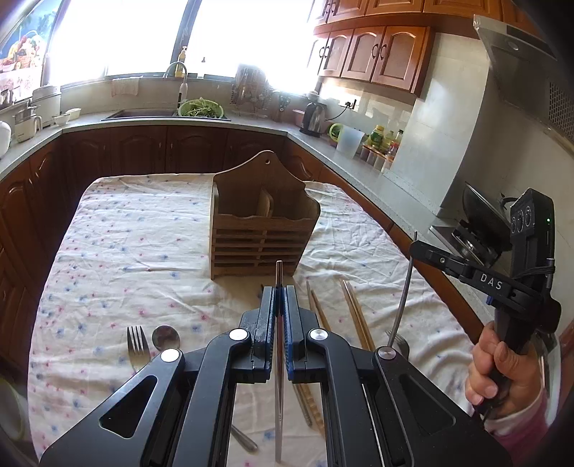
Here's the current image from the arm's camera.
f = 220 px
I'd like to know the distance between the spot at pixel <435, 336> and the spot at pixel <286, 264>. Measure in centimetres. Just the number. -> 33.2
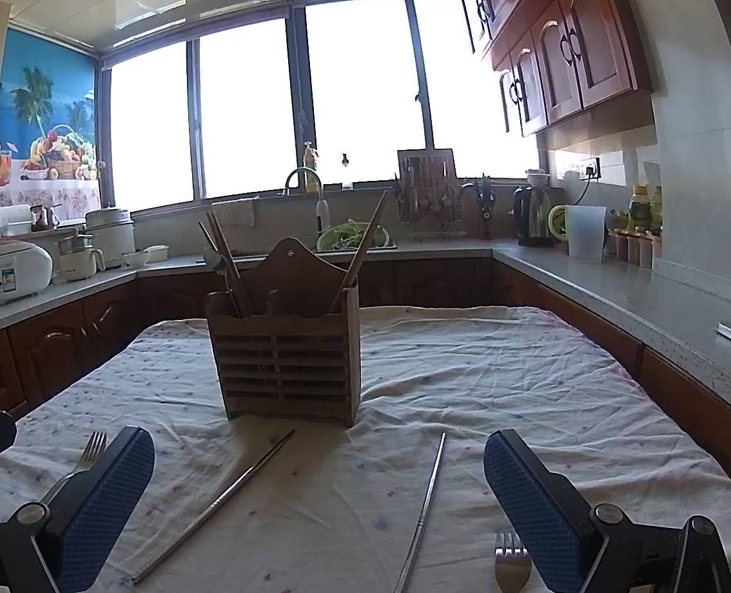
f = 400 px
I'd like to know the distance between the spot at pixel <562, 150> and the spot at pixel <181, 396>. Measure in centimetres. Just the number. -> 203.3
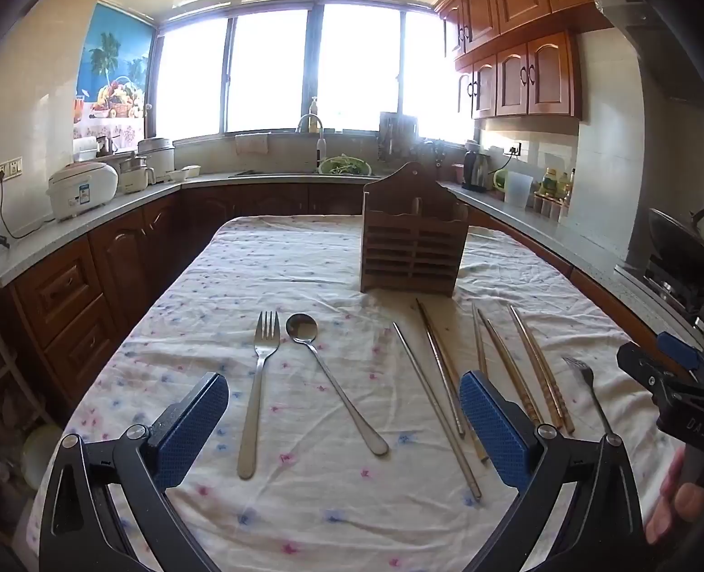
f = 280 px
I'd like to know the distance between the spot at pixel <389, 447> and the spot at pixel <477, 132>. Measure in centimetres. Just the number. -> 234.2
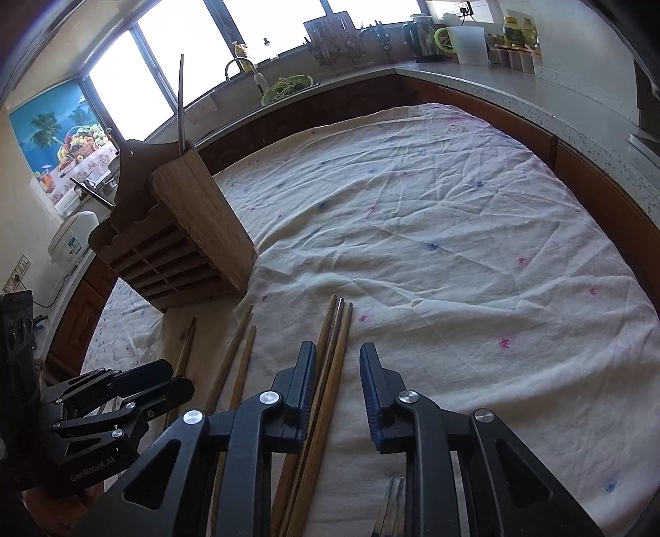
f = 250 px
I'd like to know the distance between the spot at pixel <269, 271> and the spot at pixel <208, 99>. Measure in centimetres. Just the number. -> 173.7
